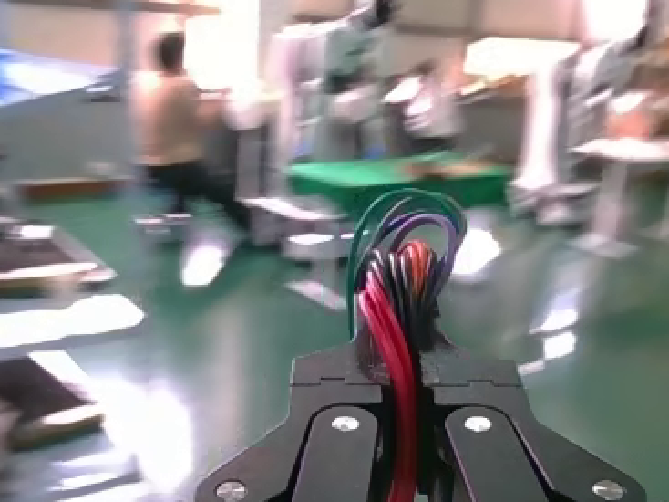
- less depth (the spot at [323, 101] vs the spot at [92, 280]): The spot at [92, 280].
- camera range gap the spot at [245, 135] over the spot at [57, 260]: 10.4 ft.
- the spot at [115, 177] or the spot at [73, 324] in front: The spot at [73, 324].
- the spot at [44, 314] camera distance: 5.7 ft.
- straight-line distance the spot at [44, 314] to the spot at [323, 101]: 10.4 ft.
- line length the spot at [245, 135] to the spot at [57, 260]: 10.7 ft.
